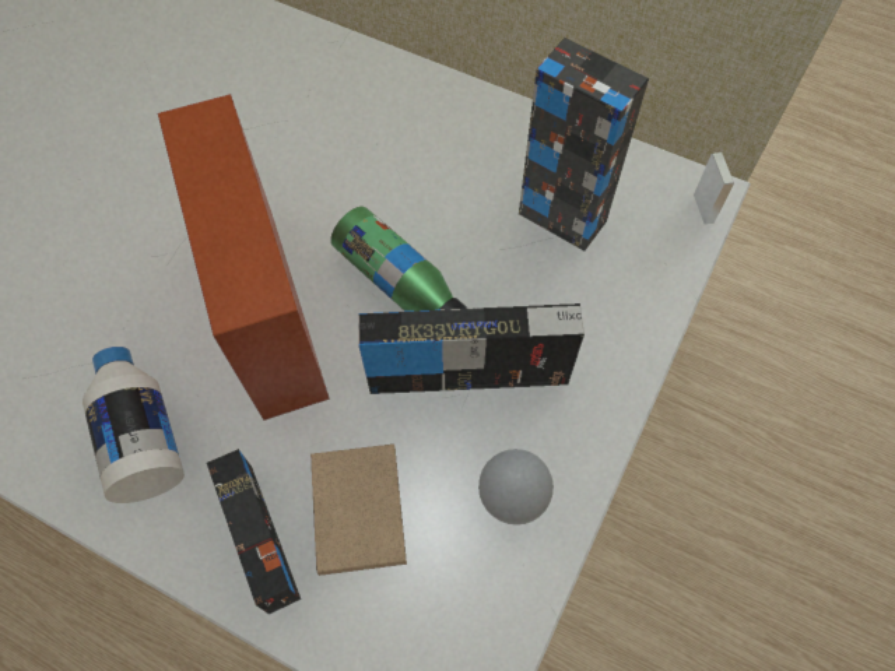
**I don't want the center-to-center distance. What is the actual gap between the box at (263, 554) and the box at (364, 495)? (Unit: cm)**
1.8 cm.

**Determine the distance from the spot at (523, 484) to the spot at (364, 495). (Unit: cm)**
12.7 cm.

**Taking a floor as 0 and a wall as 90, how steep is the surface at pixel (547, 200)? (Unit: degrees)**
90 degrees.

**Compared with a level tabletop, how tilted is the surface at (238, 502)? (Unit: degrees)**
0 degrees.

